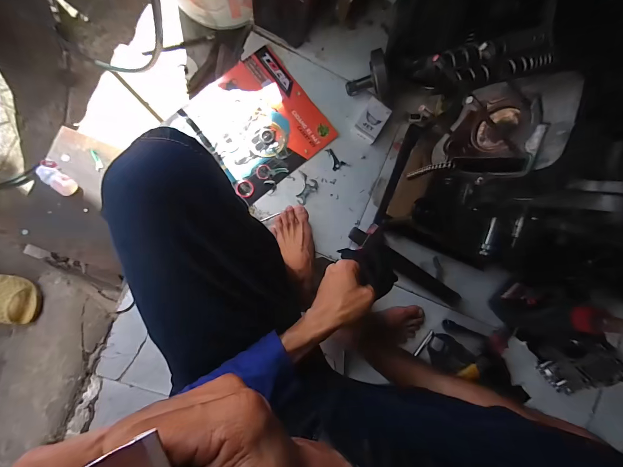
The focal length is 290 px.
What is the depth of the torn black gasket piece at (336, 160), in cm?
66.3
